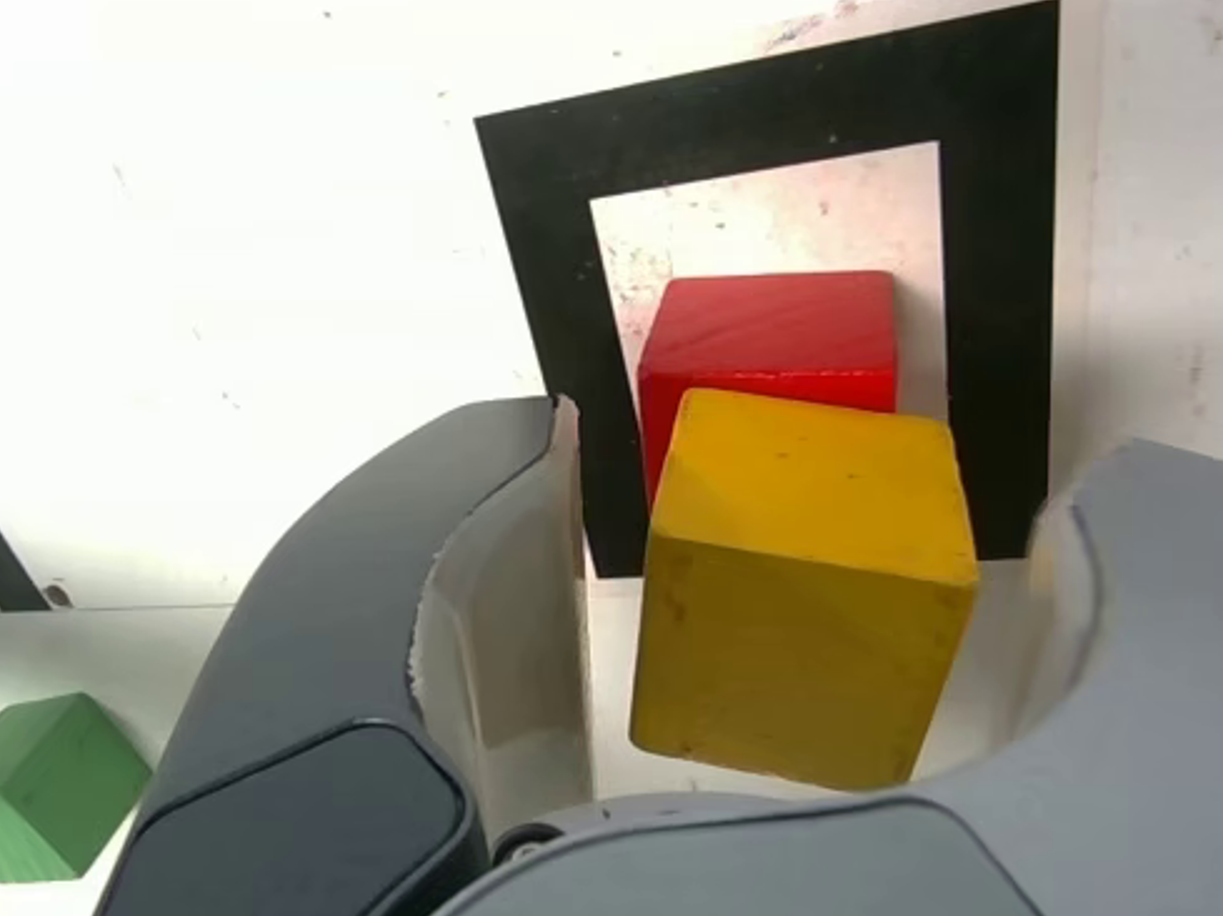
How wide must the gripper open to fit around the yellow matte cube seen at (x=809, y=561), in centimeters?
That'd be about 3.7 centimeters.
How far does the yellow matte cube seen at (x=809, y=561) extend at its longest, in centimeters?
Somewhere around 5.2 centimeters.
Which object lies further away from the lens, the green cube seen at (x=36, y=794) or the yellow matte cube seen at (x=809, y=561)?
The green cube, it's more distant.
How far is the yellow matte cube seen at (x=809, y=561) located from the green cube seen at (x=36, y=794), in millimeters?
Estimated: 265 millimeters.
